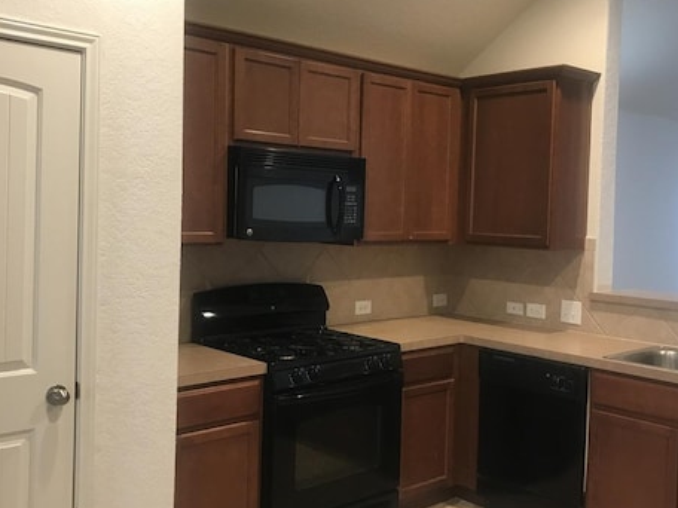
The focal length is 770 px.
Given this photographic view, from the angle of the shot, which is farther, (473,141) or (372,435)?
(473,141)

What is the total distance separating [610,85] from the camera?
13.3 ft

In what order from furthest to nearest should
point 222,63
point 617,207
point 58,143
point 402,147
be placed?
point 617,207 → point 402,147 → point 222,63 → point 58,143

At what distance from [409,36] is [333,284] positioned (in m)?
1.44

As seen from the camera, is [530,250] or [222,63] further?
[530,250]

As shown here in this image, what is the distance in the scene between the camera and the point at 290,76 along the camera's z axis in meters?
3.60

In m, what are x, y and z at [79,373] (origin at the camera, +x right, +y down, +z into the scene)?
(-0.81, 0.37, 2.44)

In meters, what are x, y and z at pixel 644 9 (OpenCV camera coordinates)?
(1.88, -1.51, 4.66)

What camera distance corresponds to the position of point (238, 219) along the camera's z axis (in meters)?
3.40

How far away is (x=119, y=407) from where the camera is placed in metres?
2.51

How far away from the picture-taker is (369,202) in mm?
4000

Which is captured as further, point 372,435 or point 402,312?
point 402,312

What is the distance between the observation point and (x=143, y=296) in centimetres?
254

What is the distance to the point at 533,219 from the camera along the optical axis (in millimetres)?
4022

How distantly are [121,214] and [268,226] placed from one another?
108 cm

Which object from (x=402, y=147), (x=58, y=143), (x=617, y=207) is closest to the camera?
(x=58, y=143)

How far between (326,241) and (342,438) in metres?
0.94

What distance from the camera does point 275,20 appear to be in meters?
3.79

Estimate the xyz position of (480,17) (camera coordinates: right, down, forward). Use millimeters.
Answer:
(801, -1337, 4308)

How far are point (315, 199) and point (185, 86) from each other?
81 cm

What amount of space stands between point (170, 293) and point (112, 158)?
483mm

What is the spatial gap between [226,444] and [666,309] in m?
2.18

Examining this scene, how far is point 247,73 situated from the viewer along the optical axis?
343cm
